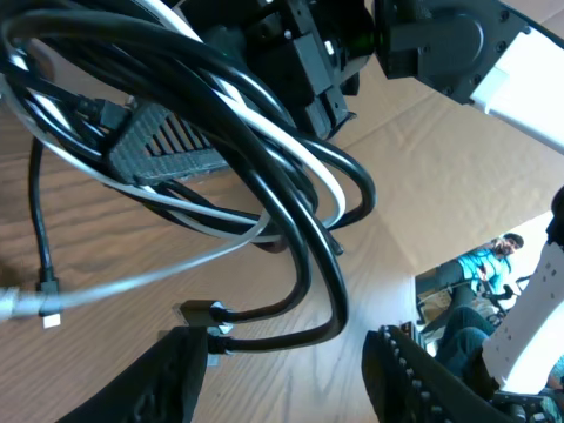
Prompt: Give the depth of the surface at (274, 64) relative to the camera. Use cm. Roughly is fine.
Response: About 18 centimetres

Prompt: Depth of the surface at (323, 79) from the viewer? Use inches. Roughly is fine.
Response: About 7 inches

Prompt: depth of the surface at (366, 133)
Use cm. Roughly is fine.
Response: About 99 centimetres

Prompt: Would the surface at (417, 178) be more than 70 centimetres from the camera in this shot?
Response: Yes

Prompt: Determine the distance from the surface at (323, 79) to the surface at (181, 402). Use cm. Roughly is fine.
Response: About 15 centimetres

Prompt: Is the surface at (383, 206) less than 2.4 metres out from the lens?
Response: Yes

